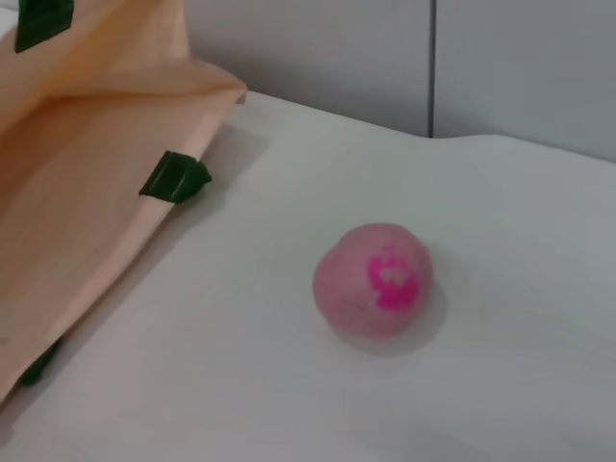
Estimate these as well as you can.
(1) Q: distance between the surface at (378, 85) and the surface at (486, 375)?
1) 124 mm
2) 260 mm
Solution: 2
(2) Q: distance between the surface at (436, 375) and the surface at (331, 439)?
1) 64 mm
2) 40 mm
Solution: 1
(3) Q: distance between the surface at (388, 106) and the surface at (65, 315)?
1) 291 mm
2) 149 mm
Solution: 1
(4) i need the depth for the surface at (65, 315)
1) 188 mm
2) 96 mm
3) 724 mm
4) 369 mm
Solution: 4
